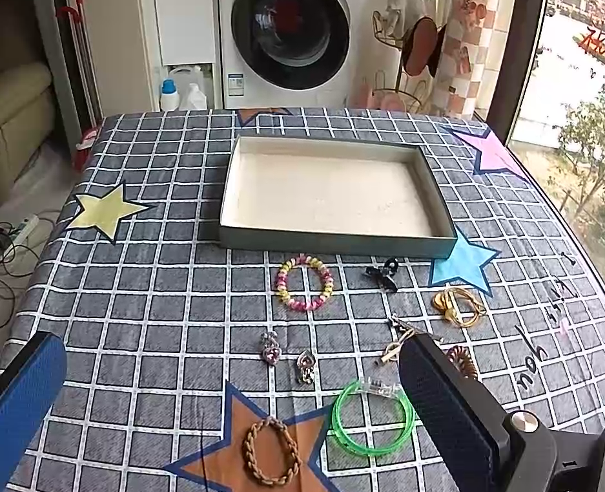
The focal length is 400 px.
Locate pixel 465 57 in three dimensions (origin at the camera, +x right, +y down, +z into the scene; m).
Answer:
(0.571, -0.604, 1.152)

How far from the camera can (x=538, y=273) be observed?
0.478 m

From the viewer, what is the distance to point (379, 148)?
607mm

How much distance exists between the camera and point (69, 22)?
3.389ft

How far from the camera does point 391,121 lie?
0.719 m

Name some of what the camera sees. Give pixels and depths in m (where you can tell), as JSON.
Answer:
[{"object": "green bangle", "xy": [373, 417]}, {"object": "brown braided bracelet", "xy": [270, 451]}, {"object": "shallow grey box", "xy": [330, 247], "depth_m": 0.466}, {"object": "pastel bead bracelet", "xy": [304, 283]}, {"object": "gold chain", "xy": [459, 306]}]

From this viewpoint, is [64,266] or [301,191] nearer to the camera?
[64,266]

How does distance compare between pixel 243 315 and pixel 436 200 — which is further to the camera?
pixel 436 200

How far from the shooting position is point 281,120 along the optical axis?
2.261ft

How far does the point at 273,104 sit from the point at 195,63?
390 mm

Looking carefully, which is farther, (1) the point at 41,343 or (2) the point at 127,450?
(2) the point at 127,450

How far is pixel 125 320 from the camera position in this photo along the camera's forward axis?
0.380m

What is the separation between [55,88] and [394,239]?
4.571ft

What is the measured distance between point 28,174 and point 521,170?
5.523ft

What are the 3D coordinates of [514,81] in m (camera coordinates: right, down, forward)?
(0.823, -0.580, 1.251)

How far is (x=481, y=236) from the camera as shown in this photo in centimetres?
52.0

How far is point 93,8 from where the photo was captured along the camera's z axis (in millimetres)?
998

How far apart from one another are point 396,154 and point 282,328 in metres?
0.356
